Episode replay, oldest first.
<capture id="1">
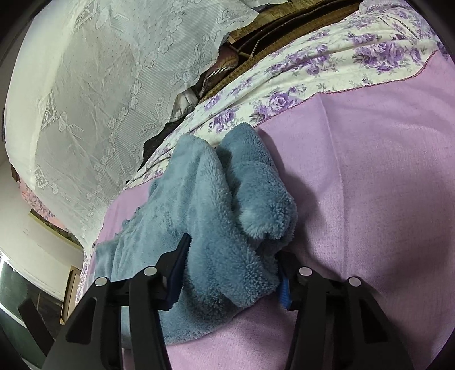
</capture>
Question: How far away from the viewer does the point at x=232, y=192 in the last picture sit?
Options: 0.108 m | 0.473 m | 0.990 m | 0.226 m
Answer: 0.108 m

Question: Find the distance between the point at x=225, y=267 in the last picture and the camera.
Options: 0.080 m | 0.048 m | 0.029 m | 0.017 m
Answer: 0.080 m

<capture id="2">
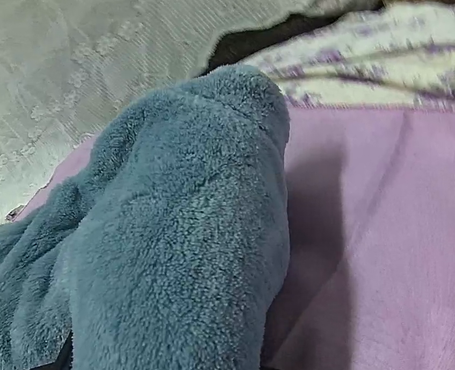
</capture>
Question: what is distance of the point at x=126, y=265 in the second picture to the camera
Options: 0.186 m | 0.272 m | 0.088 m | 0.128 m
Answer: 0.088 m

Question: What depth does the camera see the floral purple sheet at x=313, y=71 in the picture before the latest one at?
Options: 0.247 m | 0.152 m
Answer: 0.152 m

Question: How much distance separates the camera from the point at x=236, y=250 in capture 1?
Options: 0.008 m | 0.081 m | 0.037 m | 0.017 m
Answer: 0.081 m

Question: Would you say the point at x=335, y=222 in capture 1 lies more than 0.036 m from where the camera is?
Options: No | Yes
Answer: Yes

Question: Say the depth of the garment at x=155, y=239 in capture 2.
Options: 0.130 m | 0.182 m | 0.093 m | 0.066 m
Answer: 0.093 m

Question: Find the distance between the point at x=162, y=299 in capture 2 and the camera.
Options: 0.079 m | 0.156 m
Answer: 0.079 m

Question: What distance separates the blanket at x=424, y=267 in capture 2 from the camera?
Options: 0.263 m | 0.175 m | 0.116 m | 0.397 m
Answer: 0.116 m

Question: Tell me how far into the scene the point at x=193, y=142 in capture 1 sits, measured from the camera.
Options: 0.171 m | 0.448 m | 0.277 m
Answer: 0.171 m

